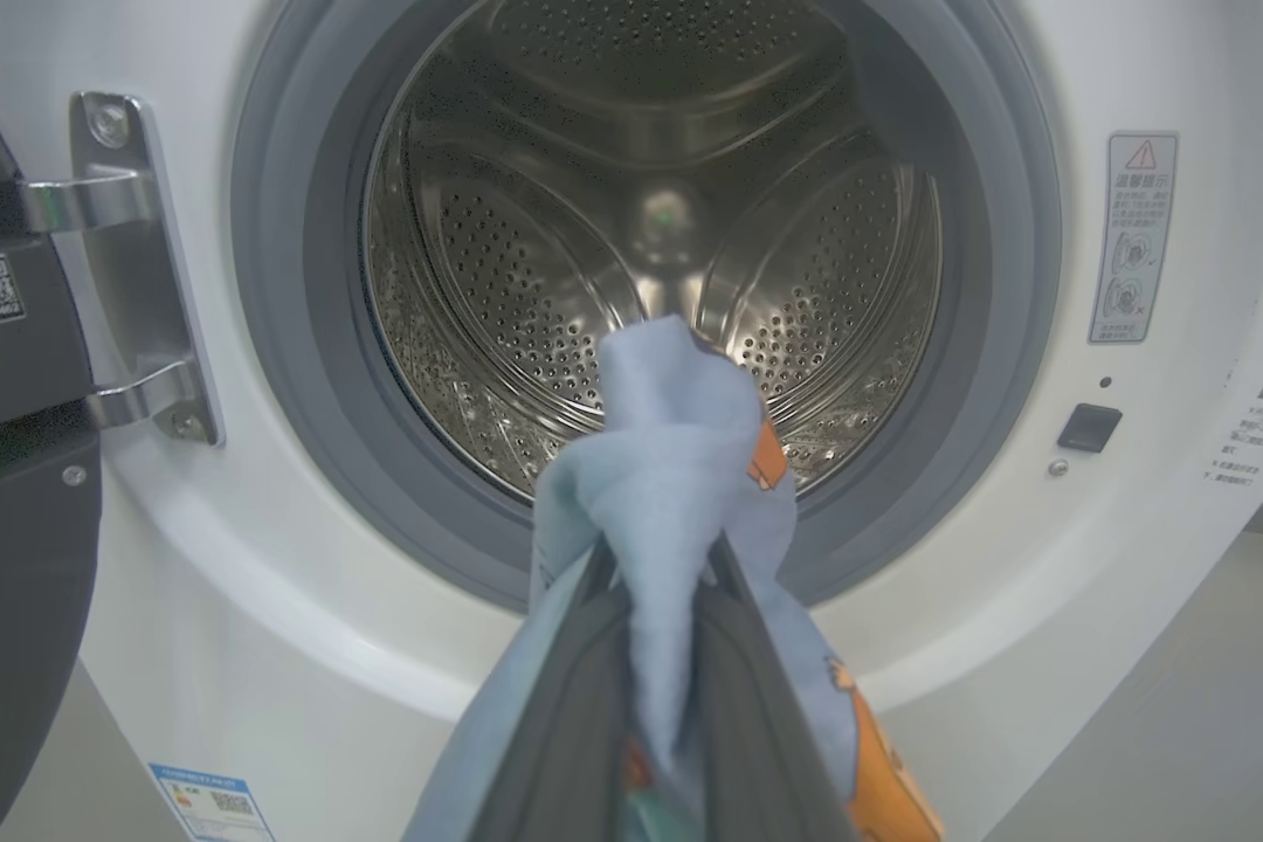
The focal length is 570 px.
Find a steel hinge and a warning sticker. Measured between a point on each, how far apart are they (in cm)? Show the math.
Steel hinge: at (109, 206), depth ≈ 19.0 cm
Warning sticker: at (1143, 153), depth ≈ 19.9 cm
Difference in the image plane ≈ 36.8 cm
Depth difference = 19.9 - 19.0 = 0.9 cm
Distance = √(difference in the image plane² + depth difference²) = √(36.8² + 0.9²) = 36.8 cm
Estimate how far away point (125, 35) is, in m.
0.175
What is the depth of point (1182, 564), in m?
0.271
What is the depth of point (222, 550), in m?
0.273
